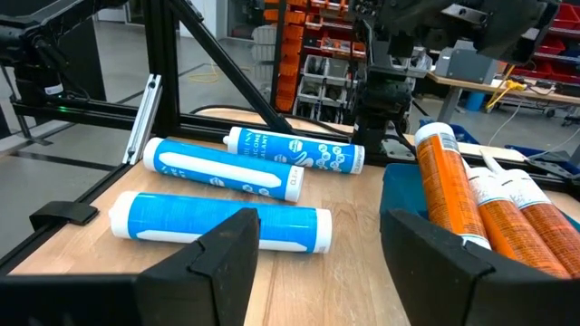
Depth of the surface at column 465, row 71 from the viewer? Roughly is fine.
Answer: The distance between the lens and the surface at column 465, row 71 is 72 in.
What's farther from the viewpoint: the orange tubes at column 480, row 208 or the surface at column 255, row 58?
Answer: In terms of distance to the camera, between the orange tubes at column 480, row 208 and the surface at column 255, row 58 the larger belongs to the surface at column 255, row 58.
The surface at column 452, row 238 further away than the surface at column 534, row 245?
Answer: nope
